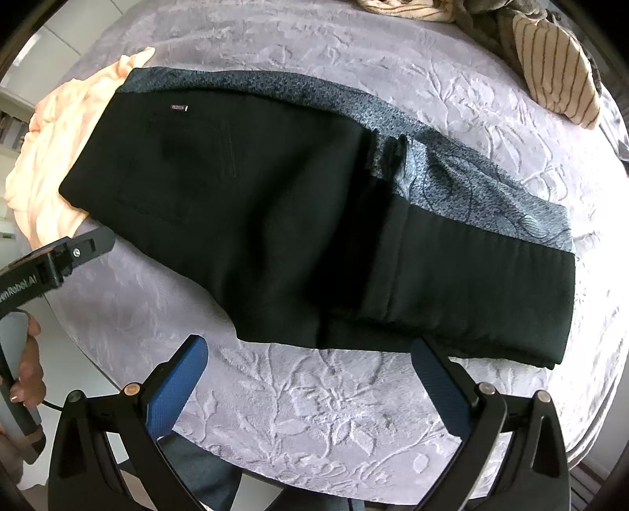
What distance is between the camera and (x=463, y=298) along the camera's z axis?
14.6 cm

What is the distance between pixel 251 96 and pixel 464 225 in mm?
198

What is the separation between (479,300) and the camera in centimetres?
14.4

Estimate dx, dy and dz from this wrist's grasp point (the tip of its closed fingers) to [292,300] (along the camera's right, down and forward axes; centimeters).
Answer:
(-1.1, -1.3, 2.7)

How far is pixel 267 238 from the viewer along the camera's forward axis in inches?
6.05

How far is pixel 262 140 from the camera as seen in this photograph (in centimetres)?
15.8

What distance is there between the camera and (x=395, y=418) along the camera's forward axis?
6.31 inches

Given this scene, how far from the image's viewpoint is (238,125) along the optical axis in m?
0.158

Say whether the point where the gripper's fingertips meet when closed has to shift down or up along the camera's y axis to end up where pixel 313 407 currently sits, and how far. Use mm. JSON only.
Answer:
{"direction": "down", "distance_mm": 76}

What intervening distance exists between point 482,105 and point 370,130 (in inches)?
5.68

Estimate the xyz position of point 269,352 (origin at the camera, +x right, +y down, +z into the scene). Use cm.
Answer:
(-2.9, 6.4, 16.7)

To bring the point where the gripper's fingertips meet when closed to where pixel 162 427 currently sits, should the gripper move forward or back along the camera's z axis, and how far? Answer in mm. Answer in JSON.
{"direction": "back", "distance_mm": 72}

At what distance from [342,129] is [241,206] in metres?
0.092

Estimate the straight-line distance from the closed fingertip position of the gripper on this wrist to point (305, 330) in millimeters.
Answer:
28

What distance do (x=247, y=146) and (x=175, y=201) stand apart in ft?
0.222

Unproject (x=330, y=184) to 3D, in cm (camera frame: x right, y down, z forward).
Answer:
(1.5, -5.3, 15.4)

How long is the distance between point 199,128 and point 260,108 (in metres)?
0.052

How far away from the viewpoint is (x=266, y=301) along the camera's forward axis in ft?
0.503

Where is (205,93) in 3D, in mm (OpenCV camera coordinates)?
(-89, -150, 156)

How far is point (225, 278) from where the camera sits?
0.156 m

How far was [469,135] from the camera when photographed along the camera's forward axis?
0.154 meters

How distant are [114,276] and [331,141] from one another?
8.92 inches
